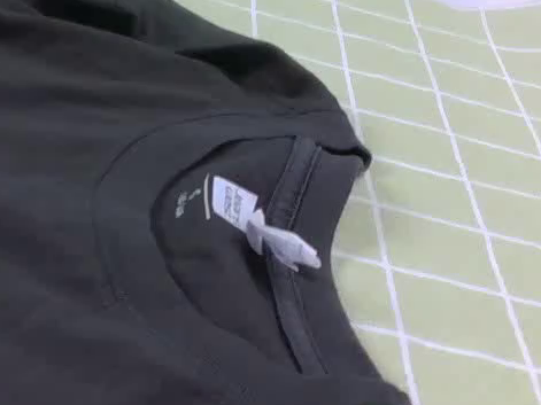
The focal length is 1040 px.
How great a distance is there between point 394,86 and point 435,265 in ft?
0.440

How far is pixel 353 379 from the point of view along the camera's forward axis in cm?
32.6

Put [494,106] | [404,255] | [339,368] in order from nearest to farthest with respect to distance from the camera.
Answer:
1. [339,368]
2. [404,255]
3. [494,106]

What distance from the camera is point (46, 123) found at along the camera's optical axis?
37.7 cm

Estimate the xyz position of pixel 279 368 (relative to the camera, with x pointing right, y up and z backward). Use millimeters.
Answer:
(3, -50, -317)

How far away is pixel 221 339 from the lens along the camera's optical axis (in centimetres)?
31.8

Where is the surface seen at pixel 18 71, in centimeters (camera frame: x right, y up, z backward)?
(-9.7, 5.1, -39.6)

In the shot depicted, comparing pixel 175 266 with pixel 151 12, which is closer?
pixel 175 266

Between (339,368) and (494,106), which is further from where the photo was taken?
(494,106)

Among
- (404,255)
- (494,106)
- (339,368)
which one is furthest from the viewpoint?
(494,106)

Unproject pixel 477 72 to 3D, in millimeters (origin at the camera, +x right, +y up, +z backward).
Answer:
(108, 68, -568)

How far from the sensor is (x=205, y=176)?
375 millimetres

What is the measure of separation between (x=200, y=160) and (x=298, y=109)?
2.86 inches

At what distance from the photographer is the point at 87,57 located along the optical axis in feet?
1.375

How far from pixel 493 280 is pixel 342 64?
0.504 ft

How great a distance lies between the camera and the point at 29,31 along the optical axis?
1.358ft

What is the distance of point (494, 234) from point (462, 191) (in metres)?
0.028

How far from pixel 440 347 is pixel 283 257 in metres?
0.073

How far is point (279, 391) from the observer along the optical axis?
310 millimetres

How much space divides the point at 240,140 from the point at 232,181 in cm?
2.8

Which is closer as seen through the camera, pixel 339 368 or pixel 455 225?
pixel 339 368

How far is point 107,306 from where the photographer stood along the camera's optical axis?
12.28 inches

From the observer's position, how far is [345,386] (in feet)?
1.049
